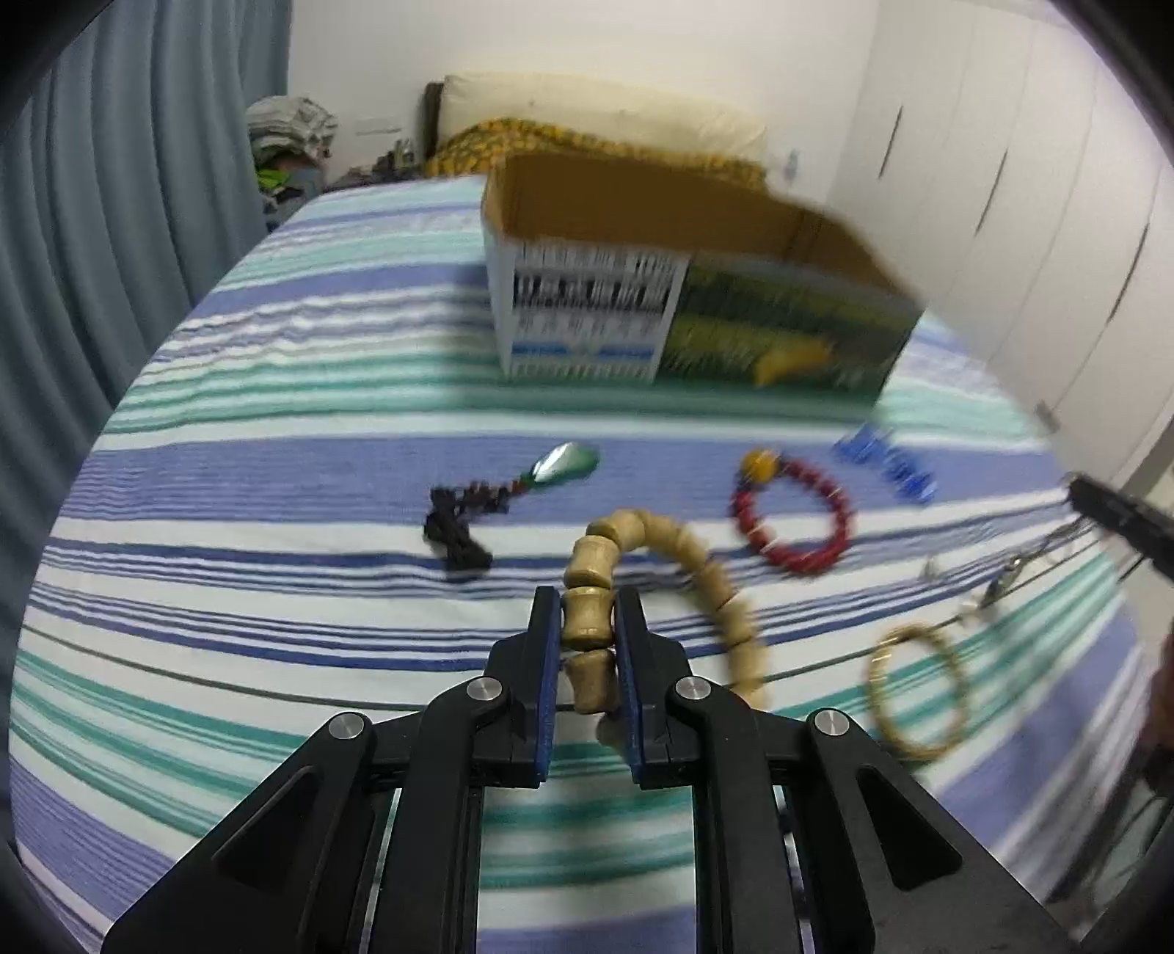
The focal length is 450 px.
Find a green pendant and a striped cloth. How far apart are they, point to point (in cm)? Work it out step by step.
Green pendant: pixel (572, 461), depth ≈ 20.9 cm
Striped cloth: pixel (238, 577), depth ≈ 14.6 cm
Offset in the image plane ≈ 14.7 cm
Depth offset = 20.9 - 14.6 = 6.3 cm
Distance = √(offset in the image plane² + depth offset²) = √(14.7² + 6.3²) = 16.0 cm
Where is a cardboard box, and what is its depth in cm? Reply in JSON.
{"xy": [621, 266], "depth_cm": 19.7}
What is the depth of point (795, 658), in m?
0.159
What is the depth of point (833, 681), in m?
0.154
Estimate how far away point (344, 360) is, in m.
0.240
